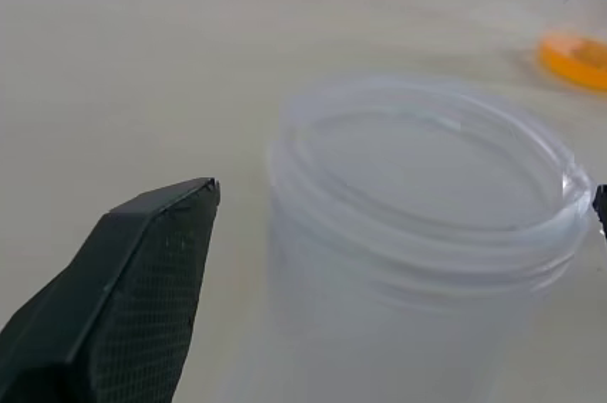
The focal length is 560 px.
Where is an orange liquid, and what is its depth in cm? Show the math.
Location: (594, 64)
Edge pixels: (585, 85), (598, 41)
Span in the image = √((598 − 585)² + (85 − 41)²) = 46 px
Physical span ≈ 3.6 cm
Depth = focal length × physical span ÷ span in the image = 560 × 3.6 ÷ 46 = 43.8 cm
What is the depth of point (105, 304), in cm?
6.1
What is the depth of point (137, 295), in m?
0.067
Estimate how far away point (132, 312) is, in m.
0.066
